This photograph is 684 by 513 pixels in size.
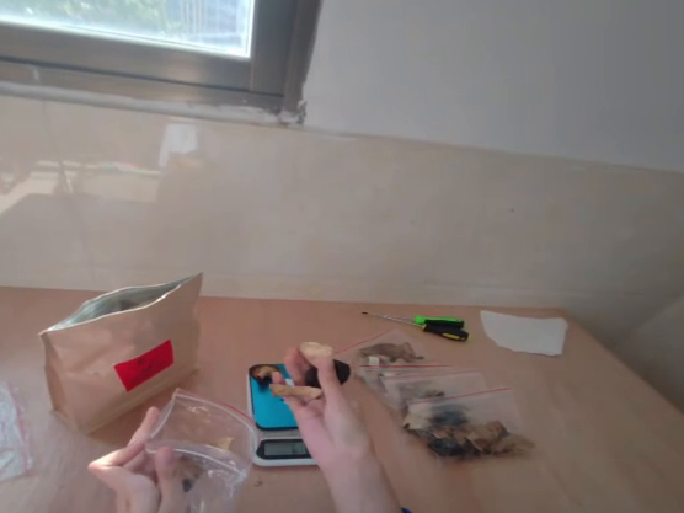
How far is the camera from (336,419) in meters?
0.31

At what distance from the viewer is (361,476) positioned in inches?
10.86

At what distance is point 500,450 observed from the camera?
1.526ft

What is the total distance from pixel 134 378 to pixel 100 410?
7.0cm

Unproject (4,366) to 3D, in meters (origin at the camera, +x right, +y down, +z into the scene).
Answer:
(-0.446, 0.188, 0.444)

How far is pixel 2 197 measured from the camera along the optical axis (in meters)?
1.91

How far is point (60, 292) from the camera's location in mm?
606

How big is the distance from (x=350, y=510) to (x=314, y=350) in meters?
0.18

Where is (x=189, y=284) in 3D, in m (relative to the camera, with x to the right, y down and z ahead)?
(-0.159, 0.038, 0.394)

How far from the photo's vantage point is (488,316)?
0.81m

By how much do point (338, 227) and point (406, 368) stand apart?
0.995 ft

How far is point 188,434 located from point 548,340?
662mm

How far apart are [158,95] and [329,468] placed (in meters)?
0.57

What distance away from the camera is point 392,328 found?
69.7cm

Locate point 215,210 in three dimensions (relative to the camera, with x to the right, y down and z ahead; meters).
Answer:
(-0.203, -0.096, 0.634)

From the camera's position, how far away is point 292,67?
52.3 centimetres

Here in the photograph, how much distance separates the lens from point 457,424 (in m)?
0.47

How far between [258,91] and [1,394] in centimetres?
58.2
